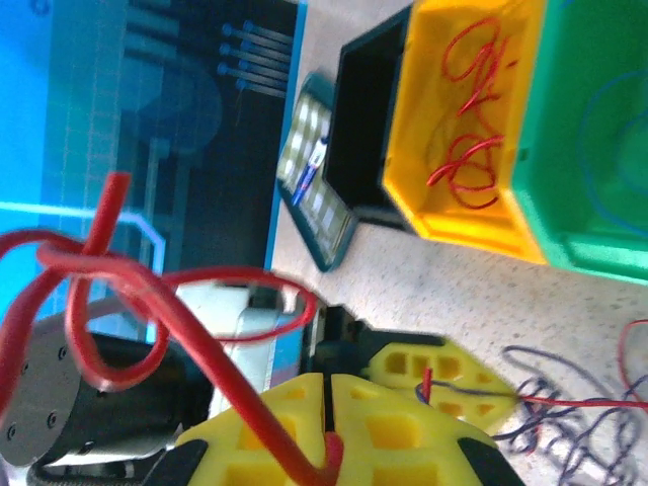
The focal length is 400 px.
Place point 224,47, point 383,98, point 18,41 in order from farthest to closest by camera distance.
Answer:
1. point 224,47
2. point 18,41
3. point 383,98

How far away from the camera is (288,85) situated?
823 mm

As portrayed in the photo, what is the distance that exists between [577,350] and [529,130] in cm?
14.3

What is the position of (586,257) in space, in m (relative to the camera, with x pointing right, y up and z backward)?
(0.139, -0.006, -0.208)

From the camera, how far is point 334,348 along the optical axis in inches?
7.37

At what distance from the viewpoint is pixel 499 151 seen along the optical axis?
0.303 meters

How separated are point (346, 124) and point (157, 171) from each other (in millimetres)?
473

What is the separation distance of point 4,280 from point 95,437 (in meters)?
0.675

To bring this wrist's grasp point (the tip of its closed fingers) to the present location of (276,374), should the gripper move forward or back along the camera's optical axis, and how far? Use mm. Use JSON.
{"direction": "forward", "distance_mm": 40}

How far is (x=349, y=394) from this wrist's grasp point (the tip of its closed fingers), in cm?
1.5

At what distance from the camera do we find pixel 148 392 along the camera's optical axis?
0.600 ft

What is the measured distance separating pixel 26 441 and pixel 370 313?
34.5 centimetres

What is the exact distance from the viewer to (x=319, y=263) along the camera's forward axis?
1.834ft

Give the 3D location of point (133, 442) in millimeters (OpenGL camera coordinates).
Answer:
(-88, -90, -180)

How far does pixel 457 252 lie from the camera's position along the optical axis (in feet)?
1.133

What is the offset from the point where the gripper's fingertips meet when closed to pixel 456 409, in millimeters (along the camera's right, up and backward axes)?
(54, -35, -75)

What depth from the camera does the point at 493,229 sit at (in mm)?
259

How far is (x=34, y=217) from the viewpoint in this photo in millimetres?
673

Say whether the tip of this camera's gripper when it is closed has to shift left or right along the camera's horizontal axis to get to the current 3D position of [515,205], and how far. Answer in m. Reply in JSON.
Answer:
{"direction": "right", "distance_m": 0.103}

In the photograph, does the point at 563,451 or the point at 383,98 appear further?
the point at 383,98

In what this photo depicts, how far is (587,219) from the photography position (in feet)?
0.711

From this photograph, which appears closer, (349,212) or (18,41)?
(349,212)

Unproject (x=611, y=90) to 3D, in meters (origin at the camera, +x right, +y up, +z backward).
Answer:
(0.155, 0.085, -0.213)

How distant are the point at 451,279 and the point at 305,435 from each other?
1.002 ft

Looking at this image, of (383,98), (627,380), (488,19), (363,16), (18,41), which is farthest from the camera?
(18,41)

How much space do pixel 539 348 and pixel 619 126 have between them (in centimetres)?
14.7

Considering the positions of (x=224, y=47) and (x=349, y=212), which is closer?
(x=349, y=212)
